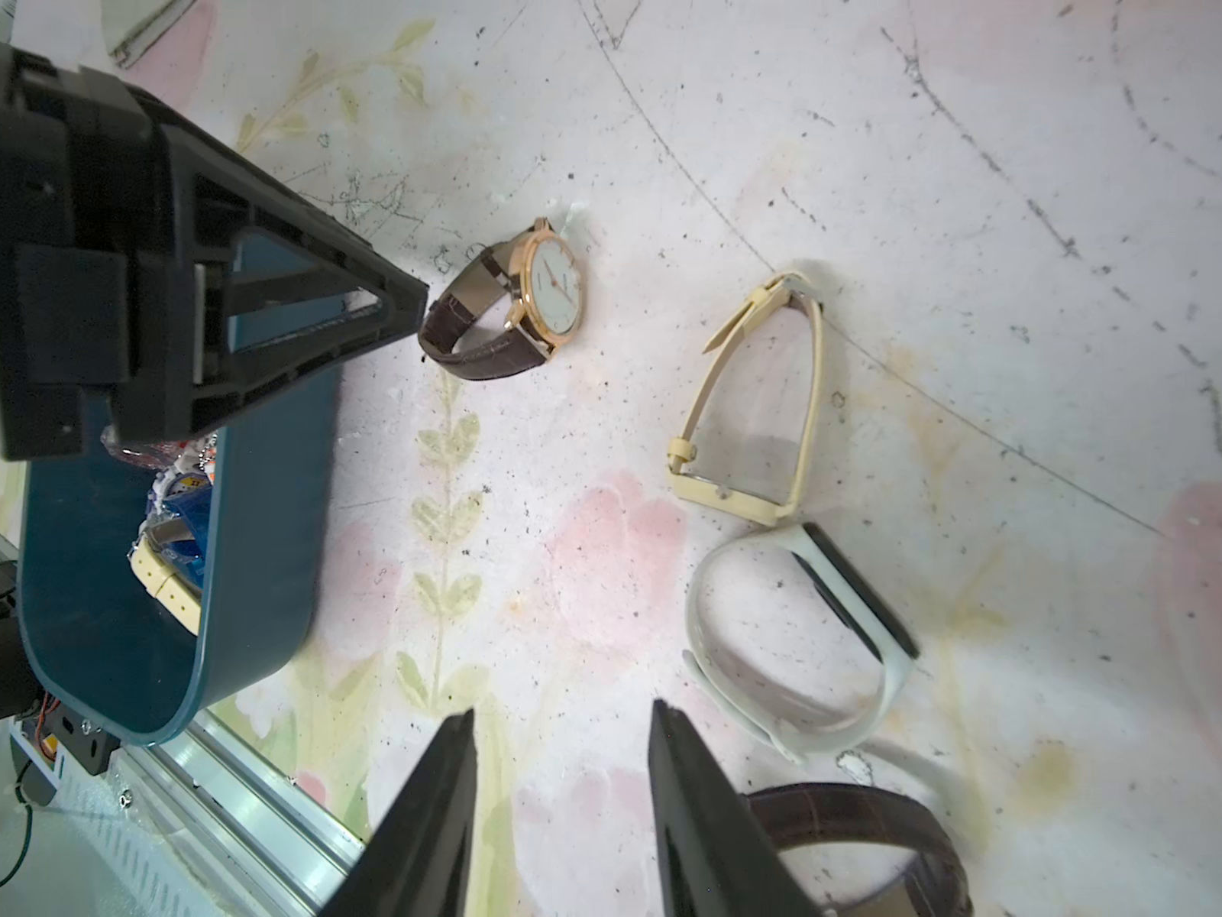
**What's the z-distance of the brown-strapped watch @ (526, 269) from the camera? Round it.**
The brown-strapped watch @ (526, 269) sits about 7 in away.

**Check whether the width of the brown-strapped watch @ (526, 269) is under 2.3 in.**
Yep.

